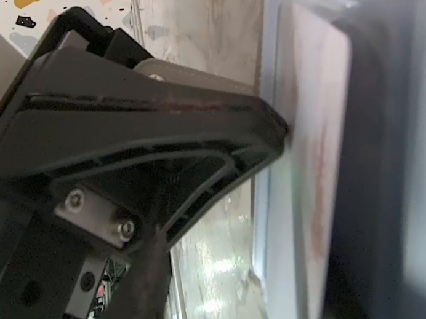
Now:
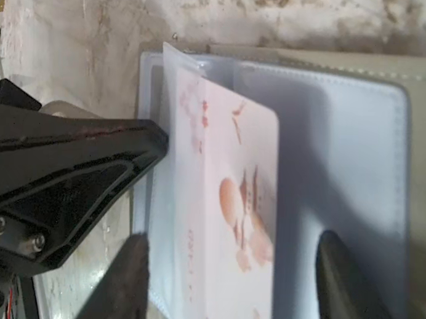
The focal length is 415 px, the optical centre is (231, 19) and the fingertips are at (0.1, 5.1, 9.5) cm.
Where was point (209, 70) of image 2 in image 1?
[357, 14]
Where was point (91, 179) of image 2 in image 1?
[189, 166]
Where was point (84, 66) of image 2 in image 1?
[204, 12]
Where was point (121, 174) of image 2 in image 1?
[220, 169]
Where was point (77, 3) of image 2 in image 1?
out of view
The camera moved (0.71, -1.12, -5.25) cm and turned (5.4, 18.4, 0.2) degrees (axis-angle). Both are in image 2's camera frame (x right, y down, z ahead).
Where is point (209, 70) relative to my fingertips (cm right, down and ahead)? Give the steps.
Match in image 1: (357, 14)
Lens distortion: small, but non-square pixels can throw off triangulation
Estimated depth ≈ 13.7 cm
Right of the camera = (x − centre x) × depth / focal length = (209 − 231) × 13.7 / 415 = -0.7 cm
Down from the camera = (y − centre y) × depth / focal length = (70 − 19) × 13.7 / 415 = 1.7 cm
Offset = (right, down, depth) − fingertips = (-0.7, 1.7, 13.7) − (0.1, 5.1, 9.5) = (-0.8, -3.4, 4.2) cm
Would closing now pinch that exact spot? no
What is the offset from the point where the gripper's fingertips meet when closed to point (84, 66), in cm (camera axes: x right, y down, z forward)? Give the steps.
Match in image 1: (204, 12)
Lens distortion: small
Corrected for the turn = (204, 12) rotated by (-5.4, -18.4, -0.2) degrees = (62, 53)
Disparity in x = 62 − 84 = -22 px
Pixels from centre = 62 − 231 = -169 px
Depth = (focal length × move right − pixels from centre × move ahead) / disparity = (415 × 0.71 − (-169) × (-5.25)) / (-22) = (294.65 − 887.25) / (-22) = -592.6 / (-22) = 26.9 cm
Right of the camera ≈ -9.6 cm
Down from the camera ≈ 2.8 cm
Offset = (right, down, depth) − fingertips = (-9.6, 2.8, 26.9) − (0.1, 5.1, 9.5) = (-9.7, -2.3, 17.4) cm
Would closing now pinch that exact spot? no
